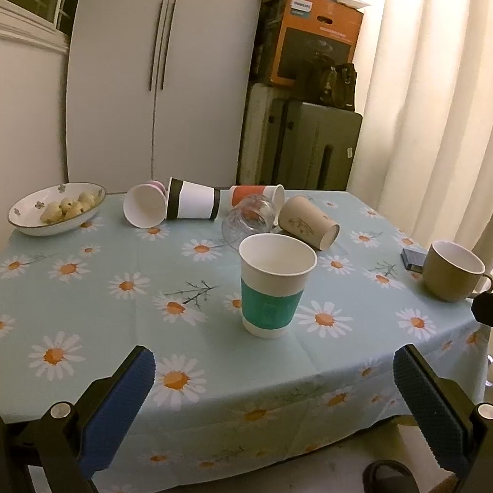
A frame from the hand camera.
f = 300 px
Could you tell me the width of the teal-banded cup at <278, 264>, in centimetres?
5.9
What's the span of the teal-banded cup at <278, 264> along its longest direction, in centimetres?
10.7
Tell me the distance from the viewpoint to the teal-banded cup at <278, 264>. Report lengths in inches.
11.7
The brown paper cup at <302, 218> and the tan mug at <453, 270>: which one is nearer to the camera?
tan mug
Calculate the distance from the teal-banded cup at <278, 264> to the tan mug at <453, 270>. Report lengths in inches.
10.6
